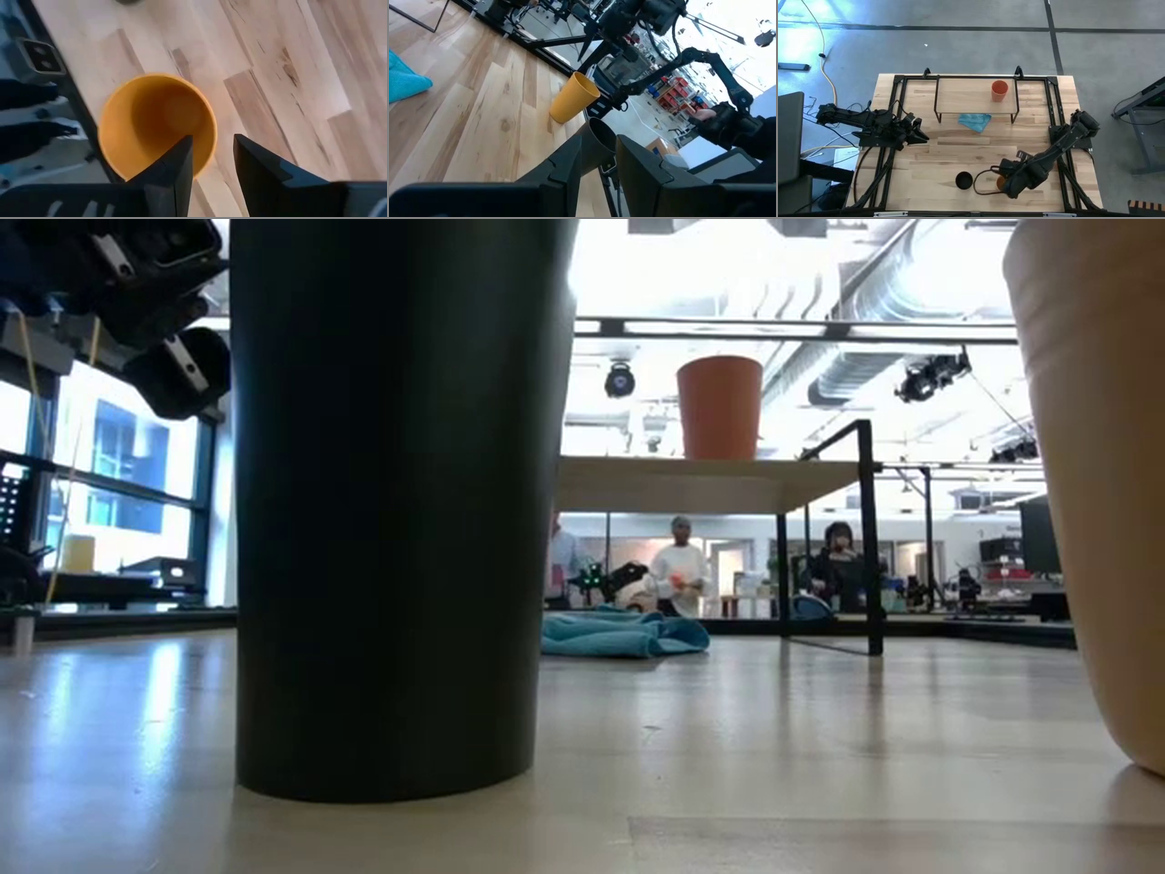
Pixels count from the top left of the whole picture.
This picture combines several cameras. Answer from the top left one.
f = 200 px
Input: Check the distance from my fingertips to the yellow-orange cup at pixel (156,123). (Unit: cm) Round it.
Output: About 15cm.
